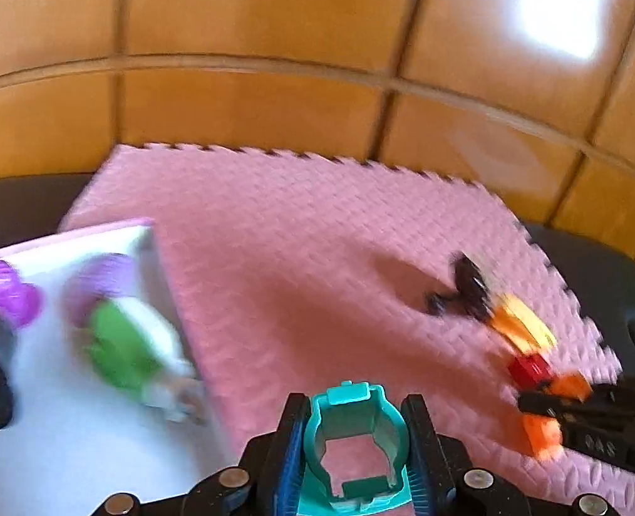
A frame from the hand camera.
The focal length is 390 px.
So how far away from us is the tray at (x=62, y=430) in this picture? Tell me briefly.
Roughly 178 millimetres from the viewpoint.
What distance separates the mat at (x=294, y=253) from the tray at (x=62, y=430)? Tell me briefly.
It comes to 249 millimetres.
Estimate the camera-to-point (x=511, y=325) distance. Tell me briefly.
It's 314 millimetres away.
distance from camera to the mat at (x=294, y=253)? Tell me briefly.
Approximately 361 millimetres.
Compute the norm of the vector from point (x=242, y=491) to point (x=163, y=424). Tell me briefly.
It's about 163 millimetres.
